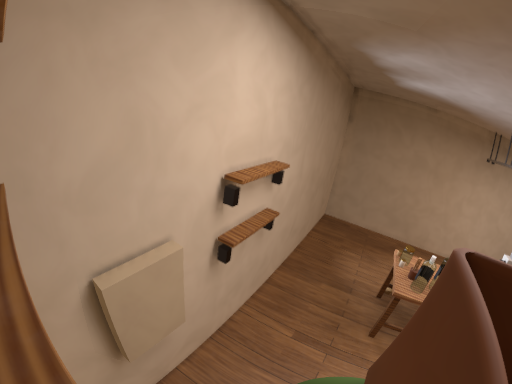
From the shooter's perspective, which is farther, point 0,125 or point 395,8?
point 395,8

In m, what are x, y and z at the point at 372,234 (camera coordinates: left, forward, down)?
(-2.635, 4.882, 0.961)

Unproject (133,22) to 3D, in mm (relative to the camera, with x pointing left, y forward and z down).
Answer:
(455, 643, -630)

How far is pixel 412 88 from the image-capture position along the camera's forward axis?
9.613ft

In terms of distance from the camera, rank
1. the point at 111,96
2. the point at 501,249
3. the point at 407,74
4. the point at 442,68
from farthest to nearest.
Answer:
the point at 501,249 > the point at 407,74 > the point at 442,68 > the point at 111,96

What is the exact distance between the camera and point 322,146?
3447 mm

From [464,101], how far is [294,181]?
2.84 metres

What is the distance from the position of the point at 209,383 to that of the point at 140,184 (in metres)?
1.85

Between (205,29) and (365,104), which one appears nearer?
(205,29)

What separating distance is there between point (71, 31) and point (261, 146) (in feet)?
4.89

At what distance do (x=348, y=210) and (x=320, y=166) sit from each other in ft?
6.91

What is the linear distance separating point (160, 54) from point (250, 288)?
2.55 m

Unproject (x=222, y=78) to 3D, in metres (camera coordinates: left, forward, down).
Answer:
(0.182, 1.184, -0.617)

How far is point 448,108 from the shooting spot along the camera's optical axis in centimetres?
318.5

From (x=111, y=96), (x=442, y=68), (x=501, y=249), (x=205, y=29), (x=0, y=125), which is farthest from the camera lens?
(x=501, y=249)

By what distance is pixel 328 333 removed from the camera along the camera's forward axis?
2324 millimetres

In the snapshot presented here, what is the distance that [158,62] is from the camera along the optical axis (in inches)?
32.28

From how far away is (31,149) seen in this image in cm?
50.3

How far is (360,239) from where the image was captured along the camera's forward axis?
15.072ft

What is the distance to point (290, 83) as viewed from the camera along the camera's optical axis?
6.211 ft

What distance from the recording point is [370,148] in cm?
469.4

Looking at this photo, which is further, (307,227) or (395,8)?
(307,227)

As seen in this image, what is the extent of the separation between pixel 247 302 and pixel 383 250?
3.14 m
